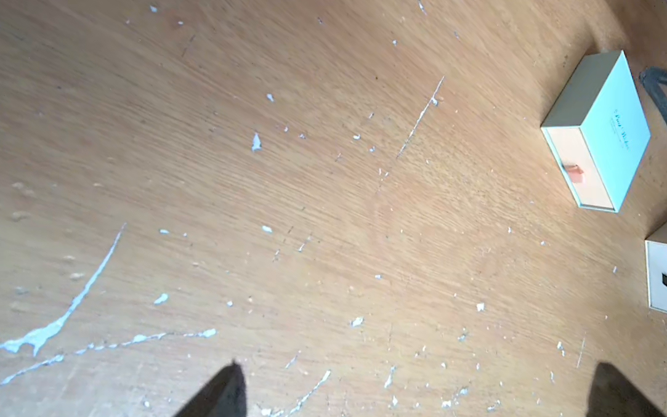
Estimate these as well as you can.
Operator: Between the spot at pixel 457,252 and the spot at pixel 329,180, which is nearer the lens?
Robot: The spot at pixel 329,180 is in front.
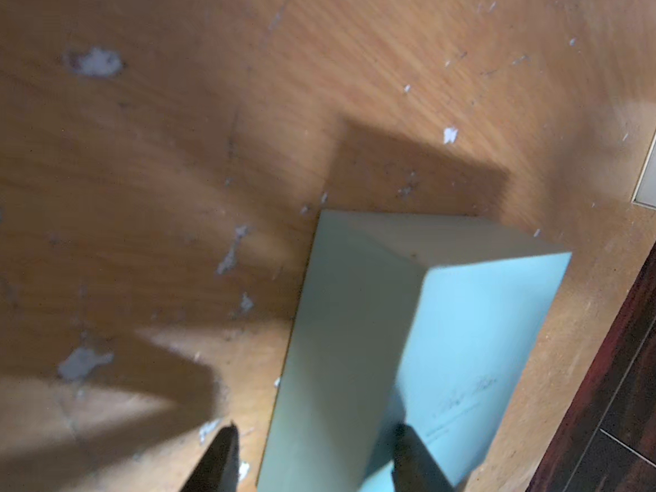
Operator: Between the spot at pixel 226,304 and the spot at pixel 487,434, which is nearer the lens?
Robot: The spot at pixel 226,304 is in front.
